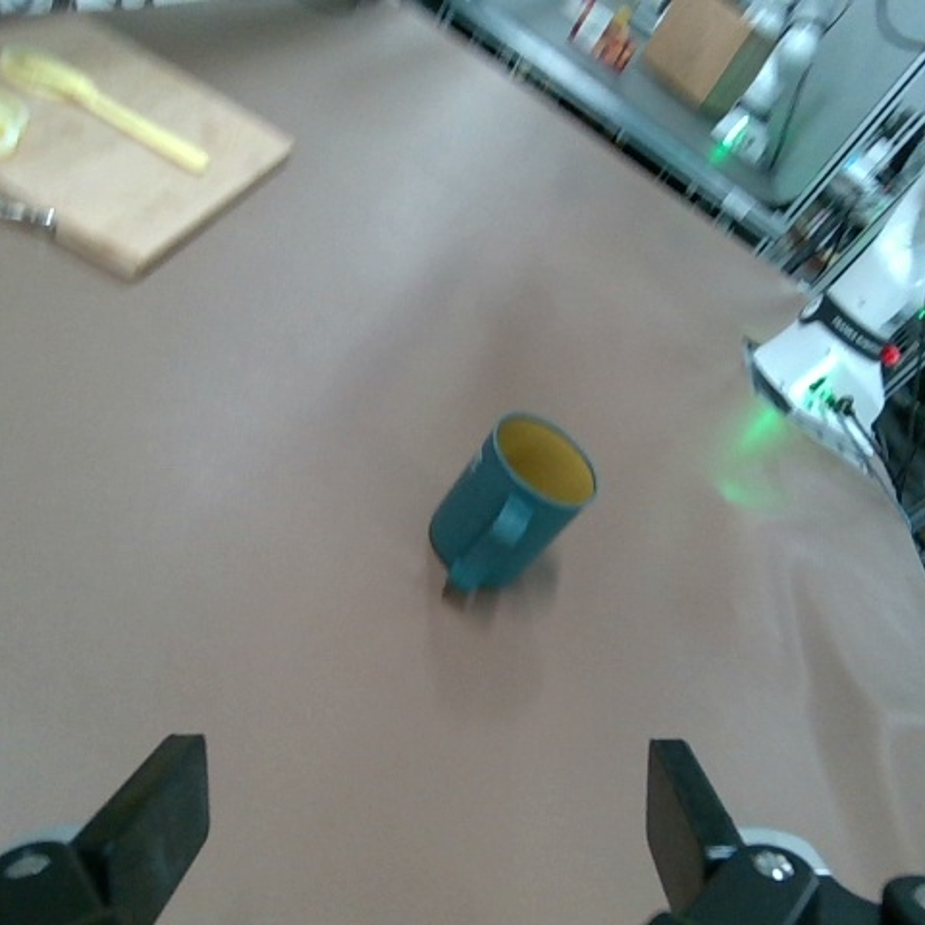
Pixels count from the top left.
In the left-right direction, the cup seen at (494, 534) is displaced from the claw by 0.8 in right.
Projected onto the approach axis, the distance from the fingertips to the cup seen at (494, 534) comes to 11.2 in.
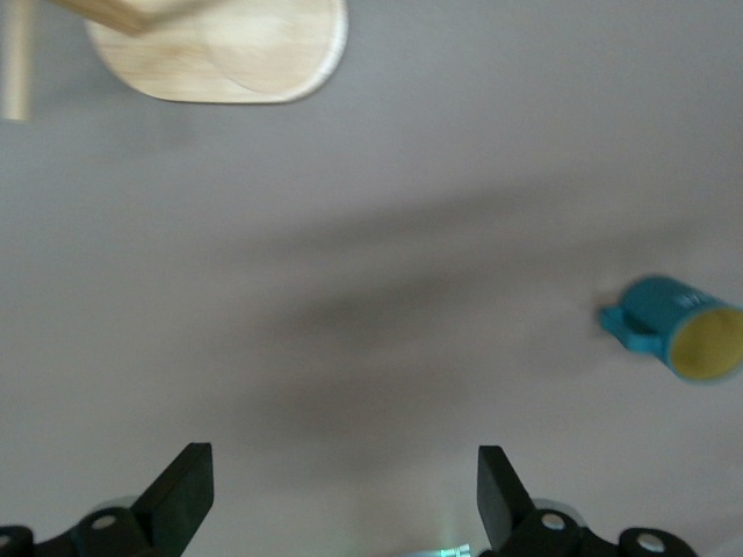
In the left-right direction, the cup seen at (664, 318) is displaced from the claw by 10.9 in right.
Projected onto the approach axis, the distance from the fingertips to the cup seen at (664, 318) comes to 9.9 in.
